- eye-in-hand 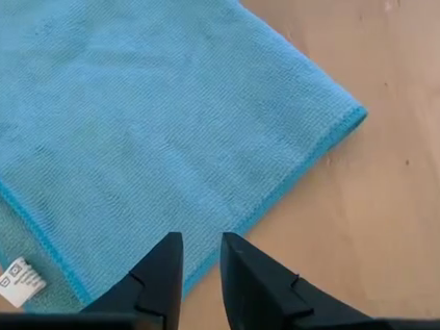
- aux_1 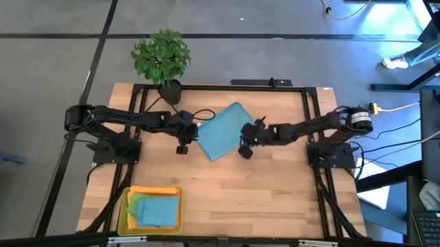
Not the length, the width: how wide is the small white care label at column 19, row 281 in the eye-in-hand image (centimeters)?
2.0 cm
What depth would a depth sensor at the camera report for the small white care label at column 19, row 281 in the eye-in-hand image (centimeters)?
18.1 cm
